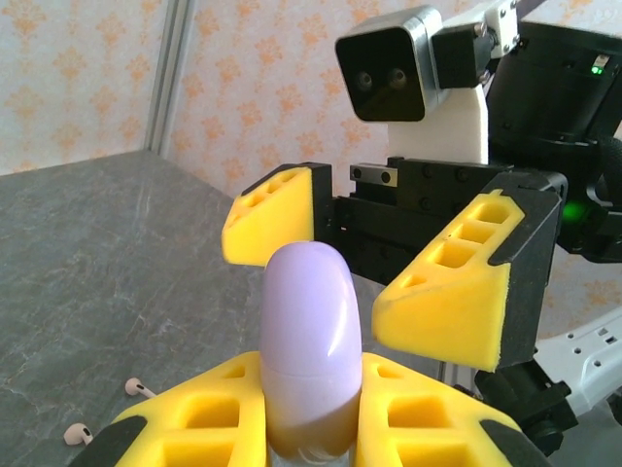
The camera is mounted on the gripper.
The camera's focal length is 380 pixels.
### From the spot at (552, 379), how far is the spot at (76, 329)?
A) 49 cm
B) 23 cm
A

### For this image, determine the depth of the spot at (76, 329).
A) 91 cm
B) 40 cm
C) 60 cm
B

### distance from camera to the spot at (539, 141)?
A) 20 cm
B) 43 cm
A

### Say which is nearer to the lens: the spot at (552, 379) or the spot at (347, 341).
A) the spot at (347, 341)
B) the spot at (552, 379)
A

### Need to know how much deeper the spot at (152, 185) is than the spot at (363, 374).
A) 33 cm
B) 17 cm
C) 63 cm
C

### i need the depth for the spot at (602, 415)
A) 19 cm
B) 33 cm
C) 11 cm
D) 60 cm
D

